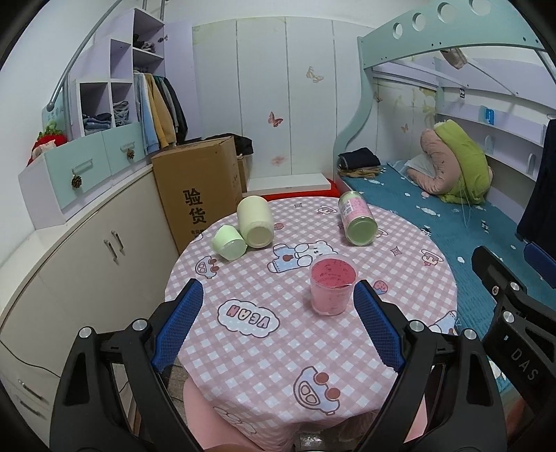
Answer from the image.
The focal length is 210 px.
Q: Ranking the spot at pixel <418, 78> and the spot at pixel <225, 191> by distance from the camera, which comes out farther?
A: Checking the spot at pixel <418, 78> against the spot at pixel <225, 191>, the farther from the camera turns out to be the spot at pixel <418, 78>.
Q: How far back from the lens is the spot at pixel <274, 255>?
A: In this image, the depth of the spot at pixel <274, 255> is roughly 41.8cm.
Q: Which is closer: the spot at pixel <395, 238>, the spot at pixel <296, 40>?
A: Of the spot at pixel <395, 238> and the spot at pixel <296, 40>, the camera is closer to the spot at pixel <395, 238>.
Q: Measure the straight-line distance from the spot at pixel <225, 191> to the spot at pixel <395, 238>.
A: The estimated distance from the spot at pixel <395, 238> to the spot at pixel <225, 191> is 92.4cm.
